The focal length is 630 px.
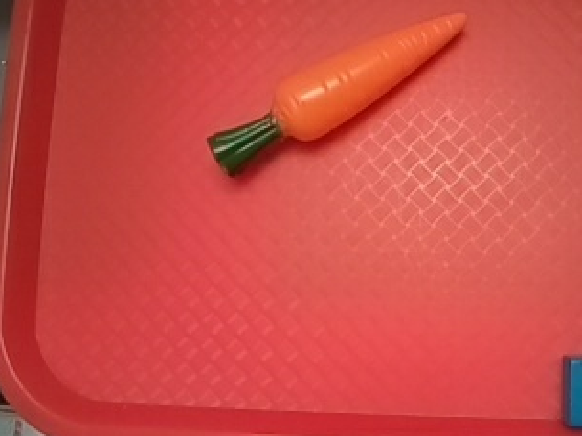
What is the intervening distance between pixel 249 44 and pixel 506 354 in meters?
0.188

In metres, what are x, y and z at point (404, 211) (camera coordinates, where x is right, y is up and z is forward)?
(0.051, 0.004, 0.285)

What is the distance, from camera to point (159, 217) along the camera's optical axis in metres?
0.305

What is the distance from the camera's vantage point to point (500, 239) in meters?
0.276

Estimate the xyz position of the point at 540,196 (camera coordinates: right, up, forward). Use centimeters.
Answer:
(11.2, 1.1, 27.6)

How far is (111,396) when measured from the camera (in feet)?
0.971

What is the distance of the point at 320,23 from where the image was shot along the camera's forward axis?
30.7cm

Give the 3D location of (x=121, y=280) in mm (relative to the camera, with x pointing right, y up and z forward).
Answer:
(-79, -29, 304)

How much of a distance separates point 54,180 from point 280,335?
13.2cm

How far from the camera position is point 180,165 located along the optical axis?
30.8cm

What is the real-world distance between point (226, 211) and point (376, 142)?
76mm

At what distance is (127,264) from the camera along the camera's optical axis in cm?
30.4

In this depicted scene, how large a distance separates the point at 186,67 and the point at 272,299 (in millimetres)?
118

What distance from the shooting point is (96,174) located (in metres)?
0.315

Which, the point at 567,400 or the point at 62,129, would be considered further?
the point at 62,129

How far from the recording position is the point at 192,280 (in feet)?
0.977

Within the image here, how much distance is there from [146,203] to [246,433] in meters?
0.115

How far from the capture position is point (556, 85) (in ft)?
0.927

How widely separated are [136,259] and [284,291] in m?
0.071
